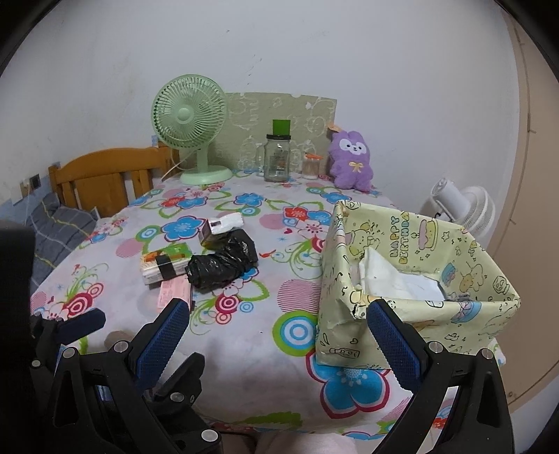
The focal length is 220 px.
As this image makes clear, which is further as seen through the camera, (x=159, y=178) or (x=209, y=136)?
(x=159, y=178)

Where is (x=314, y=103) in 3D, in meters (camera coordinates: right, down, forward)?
(0.123, -0.451, 0.606)

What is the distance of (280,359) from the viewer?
0.173 m

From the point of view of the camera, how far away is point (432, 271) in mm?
248

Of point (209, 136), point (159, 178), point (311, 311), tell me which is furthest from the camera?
point (159, 178)

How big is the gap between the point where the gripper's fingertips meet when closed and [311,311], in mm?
110

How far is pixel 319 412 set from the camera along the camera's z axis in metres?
0.128

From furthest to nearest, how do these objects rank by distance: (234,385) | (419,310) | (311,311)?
(311,311) → (234,385) → (419,310)

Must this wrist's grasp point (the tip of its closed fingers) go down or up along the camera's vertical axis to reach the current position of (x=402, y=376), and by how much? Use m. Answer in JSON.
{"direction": "down", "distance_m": 0.017}

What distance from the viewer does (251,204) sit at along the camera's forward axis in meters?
0.463

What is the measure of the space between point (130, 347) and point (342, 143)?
2.254 ft

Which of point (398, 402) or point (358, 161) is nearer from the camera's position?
point (398, 402)

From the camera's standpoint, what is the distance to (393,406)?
0.405ft

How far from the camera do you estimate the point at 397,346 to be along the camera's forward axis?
2.78 inches

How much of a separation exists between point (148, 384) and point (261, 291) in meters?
0.194

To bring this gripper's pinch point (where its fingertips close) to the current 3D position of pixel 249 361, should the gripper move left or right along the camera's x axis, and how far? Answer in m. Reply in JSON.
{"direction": "left", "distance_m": 0.026}

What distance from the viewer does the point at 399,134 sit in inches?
24.78

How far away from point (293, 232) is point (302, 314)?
17.4 centimetres

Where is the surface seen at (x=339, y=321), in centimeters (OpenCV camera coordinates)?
(3.9, 5.2, 12.6)

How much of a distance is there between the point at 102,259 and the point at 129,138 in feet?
2.189

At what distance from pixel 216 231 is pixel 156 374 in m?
0.213

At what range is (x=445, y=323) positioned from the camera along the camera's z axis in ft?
0.372

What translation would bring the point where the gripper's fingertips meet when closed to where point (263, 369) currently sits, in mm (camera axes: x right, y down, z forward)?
(-14, 77, 34)

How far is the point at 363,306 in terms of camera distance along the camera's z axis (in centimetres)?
11.0

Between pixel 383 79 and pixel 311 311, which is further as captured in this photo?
pixel 383 79

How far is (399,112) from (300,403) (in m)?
0.854

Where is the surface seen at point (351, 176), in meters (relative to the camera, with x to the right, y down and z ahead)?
(0.214, -0.182, 0.583)
